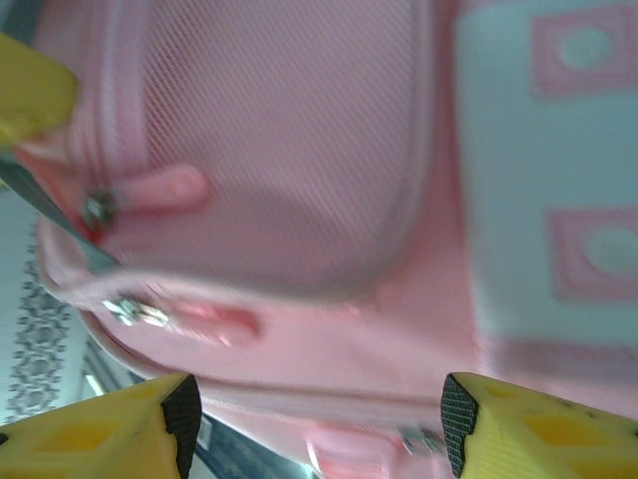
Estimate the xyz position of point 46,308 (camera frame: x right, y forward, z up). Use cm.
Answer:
(-43.7, 62.2, -10.4)

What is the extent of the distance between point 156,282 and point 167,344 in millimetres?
36

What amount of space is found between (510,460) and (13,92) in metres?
0.152

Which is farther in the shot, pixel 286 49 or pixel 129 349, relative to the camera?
pixel 129 349

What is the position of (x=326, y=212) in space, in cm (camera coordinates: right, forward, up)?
(0.2, 11.7, 0.9)

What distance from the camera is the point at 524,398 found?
75mm

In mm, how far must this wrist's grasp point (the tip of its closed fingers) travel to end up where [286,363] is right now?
48

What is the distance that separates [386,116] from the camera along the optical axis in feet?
0.383

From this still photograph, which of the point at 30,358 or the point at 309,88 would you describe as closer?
the point at 309,88

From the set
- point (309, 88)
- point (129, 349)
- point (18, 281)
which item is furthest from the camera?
point (18, 281)

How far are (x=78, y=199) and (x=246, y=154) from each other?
6.1 centimetres

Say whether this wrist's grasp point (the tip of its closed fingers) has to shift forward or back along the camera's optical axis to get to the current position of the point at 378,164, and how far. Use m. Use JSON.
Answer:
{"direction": "forward", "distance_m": 0.023}

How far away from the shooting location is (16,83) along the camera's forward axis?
0.376 ft

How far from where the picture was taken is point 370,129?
11.7cm

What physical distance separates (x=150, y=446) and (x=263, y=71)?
4.26 inches

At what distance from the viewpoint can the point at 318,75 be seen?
0.122m

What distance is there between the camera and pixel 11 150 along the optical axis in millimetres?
124

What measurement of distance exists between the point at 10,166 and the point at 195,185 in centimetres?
5.9

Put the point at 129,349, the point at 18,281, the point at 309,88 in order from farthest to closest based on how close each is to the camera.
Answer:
the point at 18,281 → the point at 129,349 → the point at 309,88

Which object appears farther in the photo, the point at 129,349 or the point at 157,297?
the point at 129,349

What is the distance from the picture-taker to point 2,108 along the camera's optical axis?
110mm

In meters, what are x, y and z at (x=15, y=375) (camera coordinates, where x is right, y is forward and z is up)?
(-0.487, 0.622, -0.211)

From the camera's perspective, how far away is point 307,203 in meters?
0.119

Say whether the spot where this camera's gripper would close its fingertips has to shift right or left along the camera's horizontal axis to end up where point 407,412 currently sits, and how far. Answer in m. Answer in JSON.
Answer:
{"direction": "right", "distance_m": 0.029}

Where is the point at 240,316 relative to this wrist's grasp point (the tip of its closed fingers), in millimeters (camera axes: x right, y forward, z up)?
(-27, 39, 11)

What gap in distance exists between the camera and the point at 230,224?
125 mm
